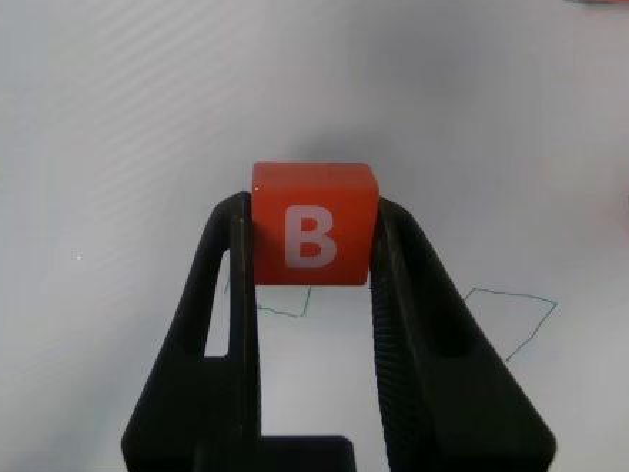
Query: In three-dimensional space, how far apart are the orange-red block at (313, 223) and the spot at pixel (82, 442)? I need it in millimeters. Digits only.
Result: 240
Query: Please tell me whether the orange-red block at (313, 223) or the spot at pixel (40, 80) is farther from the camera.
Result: spot at pixel (40, 80)
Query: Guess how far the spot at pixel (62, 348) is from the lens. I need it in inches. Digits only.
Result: 8.9
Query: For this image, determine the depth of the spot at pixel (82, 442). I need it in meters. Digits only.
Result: 0.261
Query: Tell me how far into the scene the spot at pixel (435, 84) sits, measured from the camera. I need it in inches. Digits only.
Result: 6.7
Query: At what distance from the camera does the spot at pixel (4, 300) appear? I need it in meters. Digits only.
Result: 0.208
